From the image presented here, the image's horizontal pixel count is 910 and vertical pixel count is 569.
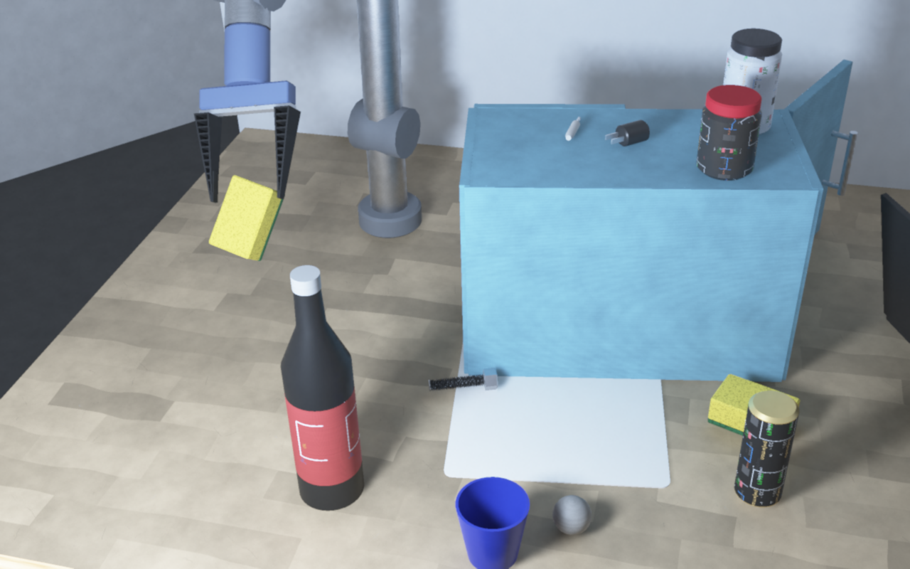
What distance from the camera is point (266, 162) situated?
1.915m

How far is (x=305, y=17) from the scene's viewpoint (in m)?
1.873

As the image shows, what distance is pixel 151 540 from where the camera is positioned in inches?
46.84

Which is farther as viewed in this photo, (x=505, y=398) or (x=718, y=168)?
(x=505, y=398)

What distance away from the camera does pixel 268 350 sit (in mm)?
1467

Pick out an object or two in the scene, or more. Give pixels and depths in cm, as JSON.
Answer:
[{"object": "can", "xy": [766, 448], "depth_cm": 115.4}, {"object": "plug", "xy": [573, 129], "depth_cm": 134.1}]

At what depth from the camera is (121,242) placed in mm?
2892

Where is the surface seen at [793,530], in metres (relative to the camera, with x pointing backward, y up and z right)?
(-1.180, -0.271, 0.373)

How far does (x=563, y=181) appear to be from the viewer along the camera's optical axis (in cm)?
125.3

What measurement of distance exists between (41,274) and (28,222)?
28.9 cm

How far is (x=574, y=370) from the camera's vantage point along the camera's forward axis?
139.4 cm

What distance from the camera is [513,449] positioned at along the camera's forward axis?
1.292 metres

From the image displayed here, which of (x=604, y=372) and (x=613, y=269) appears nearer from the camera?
(x=613, y=269)

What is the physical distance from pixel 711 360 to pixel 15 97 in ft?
8.014

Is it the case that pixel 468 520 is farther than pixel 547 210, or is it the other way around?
pixel 547 210

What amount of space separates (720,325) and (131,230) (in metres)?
2.029

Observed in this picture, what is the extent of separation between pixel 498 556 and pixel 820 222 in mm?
845

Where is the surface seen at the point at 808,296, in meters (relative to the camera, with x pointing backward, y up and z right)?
(-1.539, -0.018, 0.508)
